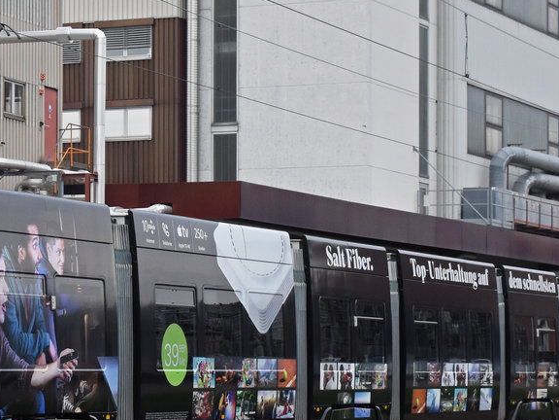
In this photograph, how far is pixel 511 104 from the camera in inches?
1978

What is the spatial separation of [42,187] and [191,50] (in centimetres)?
1204

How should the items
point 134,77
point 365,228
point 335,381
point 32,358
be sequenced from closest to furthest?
point 32,358, point 335,381, point 365,228, point 134,77

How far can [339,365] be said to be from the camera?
2318 centimetres

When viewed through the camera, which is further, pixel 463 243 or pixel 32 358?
pixel 463 243

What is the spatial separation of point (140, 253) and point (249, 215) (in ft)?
43.2

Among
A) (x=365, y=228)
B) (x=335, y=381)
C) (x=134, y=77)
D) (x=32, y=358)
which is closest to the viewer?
(x=32, y=358)

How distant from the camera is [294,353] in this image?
873 inches

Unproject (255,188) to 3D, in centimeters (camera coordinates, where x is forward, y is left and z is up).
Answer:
(3228, 53, 48)

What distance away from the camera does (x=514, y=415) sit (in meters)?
29.1

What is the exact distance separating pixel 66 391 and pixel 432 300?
10.2m

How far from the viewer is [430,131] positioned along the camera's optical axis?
46.0m

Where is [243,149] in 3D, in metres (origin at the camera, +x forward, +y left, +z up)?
(43.56, 1.09, 1.81)

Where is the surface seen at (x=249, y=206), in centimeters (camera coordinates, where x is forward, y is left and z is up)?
(3219, 65, 7)

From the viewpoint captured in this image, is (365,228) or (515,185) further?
(515,185)

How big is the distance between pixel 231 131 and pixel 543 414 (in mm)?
16566

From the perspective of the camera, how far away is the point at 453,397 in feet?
87.5

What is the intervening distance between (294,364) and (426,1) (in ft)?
85.5

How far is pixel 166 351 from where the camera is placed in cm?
1919

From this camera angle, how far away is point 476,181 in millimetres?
48047

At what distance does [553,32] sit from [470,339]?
28.6m

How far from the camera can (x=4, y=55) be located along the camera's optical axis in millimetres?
32882
